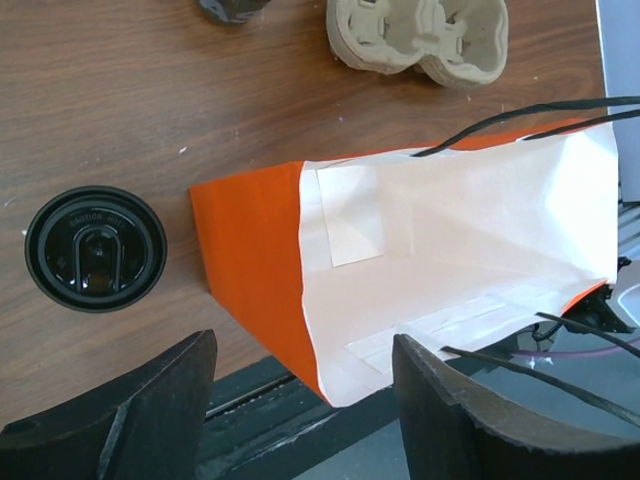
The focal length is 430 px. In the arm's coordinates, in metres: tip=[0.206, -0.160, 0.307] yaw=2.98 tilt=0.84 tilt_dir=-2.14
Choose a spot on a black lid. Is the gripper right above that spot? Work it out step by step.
Black lid: at (95, 249)
Where the gripper would land: (188, 265)
Offset right in the picture ≈ -0.074 m
Offset up in the picture ≈ 0.022 m
Picture right, in the arm's axes = (cos(yaw), sin(yaw)) = (cos(2.98), sin(2.98)) = (-0.987, 0.161)
Picture up, in the arm's axes = (-sin(yaw), cos(yaw)) = (-0.161, -0.987)
Move = offset right × picture right + offset up × picture up = -0.074 × (-0.987, 0.161) + 0.022 × (-0.161, -0.987) = (0.069, -0.034) m
New position = tip + move = (0.206, -0.160) + (0.069, -0.034) = (0.275, -0.194) m
Distance to move = √(0.069² + (-0.034)²) = 0.077 m
Lined up (within 0.02 m)? 0.077 ≥ 0.02, so no
